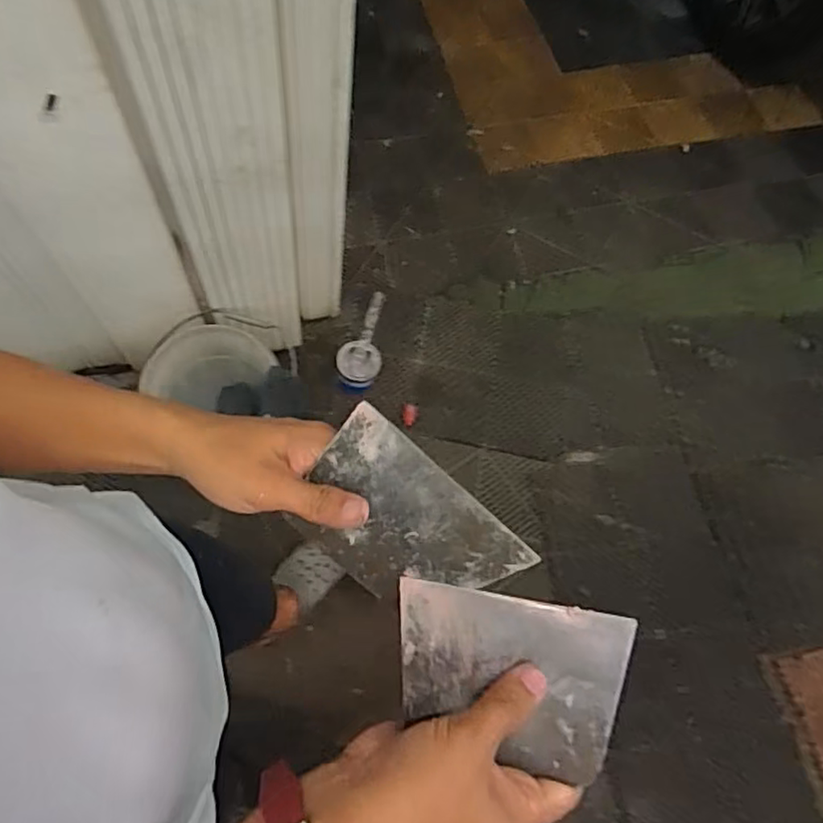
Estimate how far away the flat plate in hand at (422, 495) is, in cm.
37.8
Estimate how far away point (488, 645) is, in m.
0.37
